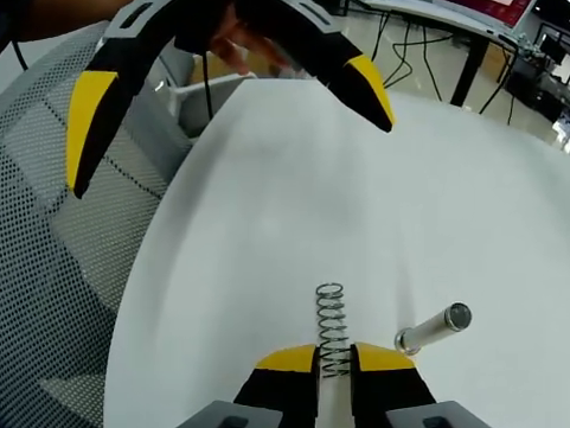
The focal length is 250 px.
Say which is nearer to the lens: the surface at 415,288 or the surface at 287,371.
surface at 287,371

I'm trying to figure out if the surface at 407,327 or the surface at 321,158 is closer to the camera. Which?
surface at 407,327

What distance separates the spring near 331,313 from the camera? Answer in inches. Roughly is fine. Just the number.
5

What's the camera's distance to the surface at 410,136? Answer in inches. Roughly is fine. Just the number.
10

